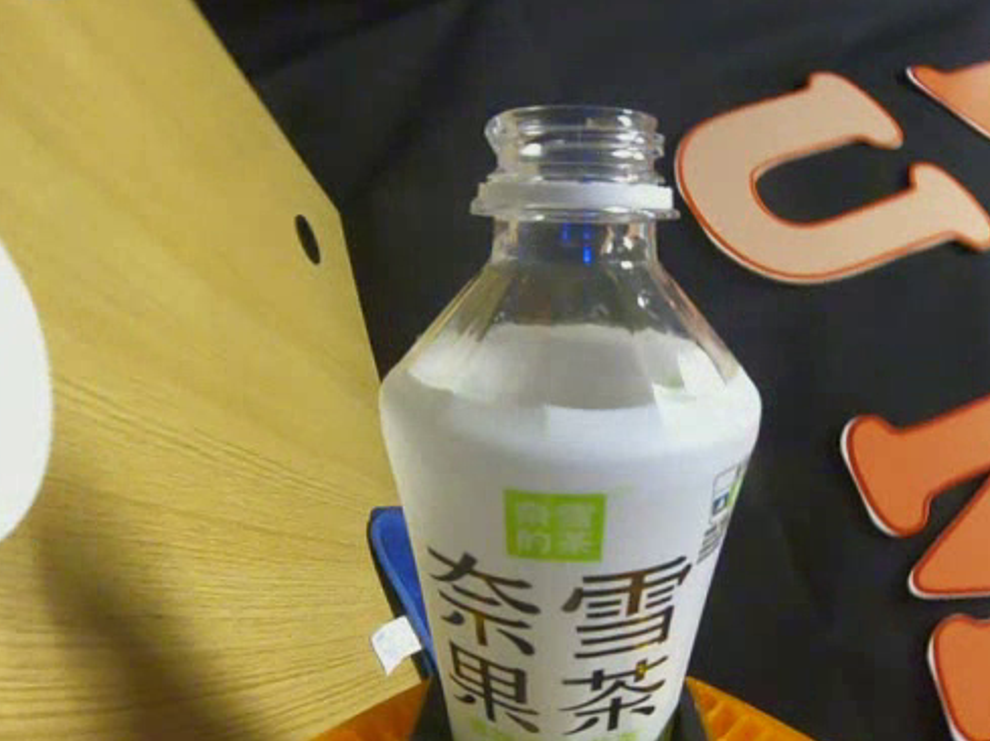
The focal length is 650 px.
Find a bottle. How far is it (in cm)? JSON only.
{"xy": [567, 515], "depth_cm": 7.9}
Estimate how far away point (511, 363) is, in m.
0.081
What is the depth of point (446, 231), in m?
0.605
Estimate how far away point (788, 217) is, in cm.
56.2
